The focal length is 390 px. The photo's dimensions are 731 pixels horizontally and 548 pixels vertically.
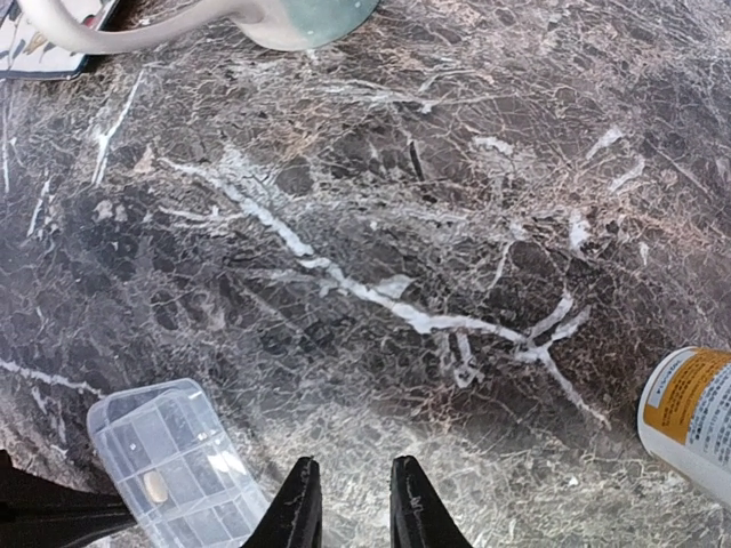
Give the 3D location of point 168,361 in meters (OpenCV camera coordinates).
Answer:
(-0.085, 0.040, 0.163)

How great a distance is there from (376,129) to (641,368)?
0.144 metres

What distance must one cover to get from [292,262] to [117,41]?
0.102m

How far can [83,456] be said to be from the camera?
17.3 cm

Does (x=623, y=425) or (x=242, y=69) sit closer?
(x=623, y=425)

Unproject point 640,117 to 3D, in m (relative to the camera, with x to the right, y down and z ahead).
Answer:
(0.123, -0.068, 0.128)

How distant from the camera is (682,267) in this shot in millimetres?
122

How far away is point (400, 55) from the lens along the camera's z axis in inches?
5.91

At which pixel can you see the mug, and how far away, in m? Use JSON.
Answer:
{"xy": [273, 15], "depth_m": 0.129}

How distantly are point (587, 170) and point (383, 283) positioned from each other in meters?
0.094

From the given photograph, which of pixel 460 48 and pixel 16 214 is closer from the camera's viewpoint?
pixel 460 48

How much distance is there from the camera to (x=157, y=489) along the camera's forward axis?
0.500ft

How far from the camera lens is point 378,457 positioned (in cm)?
14.2

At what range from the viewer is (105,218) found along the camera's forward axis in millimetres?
176

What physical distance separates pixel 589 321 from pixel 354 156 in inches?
4.41

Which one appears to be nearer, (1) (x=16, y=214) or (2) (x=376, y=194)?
(2) (x=376, y=194)

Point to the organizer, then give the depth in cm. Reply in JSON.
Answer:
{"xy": [170, 457], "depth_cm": 15.5}

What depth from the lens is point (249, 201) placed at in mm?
159

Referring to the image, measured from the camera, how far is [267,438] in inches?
5.95

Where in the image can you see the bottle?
[692,417]
